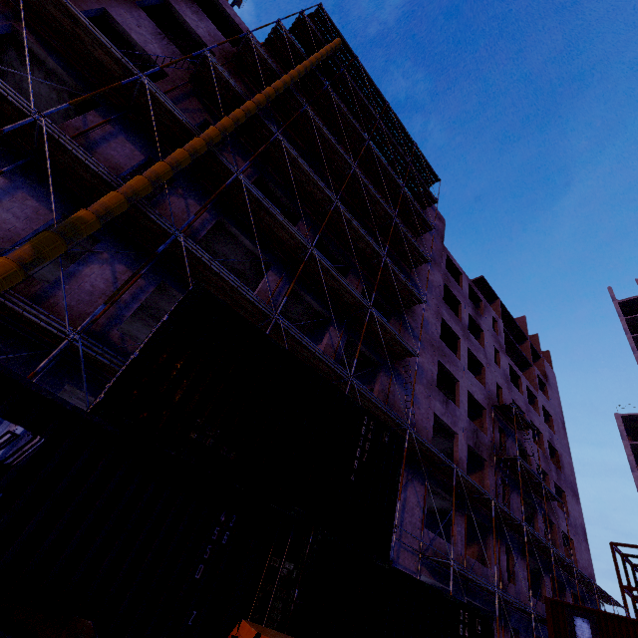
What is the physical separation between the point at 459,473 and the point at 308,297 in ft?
37.4

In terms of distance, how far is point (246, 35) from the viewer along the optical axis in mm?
15383

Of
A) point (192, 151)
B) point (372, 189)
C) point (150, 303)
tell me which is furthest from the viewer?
point (372, 189)

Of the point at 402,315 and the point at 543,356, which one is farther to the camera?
the point at 543,356

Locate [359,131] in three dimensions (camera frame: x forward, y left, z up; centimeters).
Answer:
(2075, -263, 1222)

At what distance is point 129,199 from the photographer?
7812 mm

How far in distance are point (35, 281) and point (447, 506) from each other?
78.4ft

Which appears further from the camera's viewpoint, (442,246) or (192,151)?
(442,246)

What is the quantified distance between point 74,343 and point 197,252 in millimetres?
4216

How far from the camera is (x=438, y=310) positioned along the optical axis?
24.2 metres

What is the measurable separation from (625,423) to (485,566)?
41.9 metres

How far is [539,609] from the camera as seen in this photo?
2053cm

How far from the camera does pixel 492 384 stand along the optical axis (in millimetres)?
26969

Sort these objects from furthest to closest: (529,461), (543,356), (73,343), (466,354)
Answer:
(543,356)
(529,461)
(466,354)
(73,343)

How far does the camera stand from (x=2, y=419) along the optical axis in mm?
3471

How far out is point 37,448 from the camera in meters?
3.63

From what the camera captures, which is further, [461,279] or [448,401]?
[461,279]

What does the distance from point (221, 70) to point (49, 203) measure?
29.4ft

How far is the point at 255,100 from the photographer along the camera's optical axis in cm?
1294

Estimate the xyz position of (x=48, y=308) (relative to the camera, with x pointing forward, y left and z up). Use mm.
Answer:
(8250, 7000, 271)

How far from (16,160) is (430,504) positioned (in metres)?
26.3

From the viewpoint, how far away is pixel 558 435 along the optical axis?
1388 inches

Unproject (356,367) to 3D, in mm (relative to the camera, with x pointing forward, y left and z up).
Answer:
(19125, -2241, -2899)
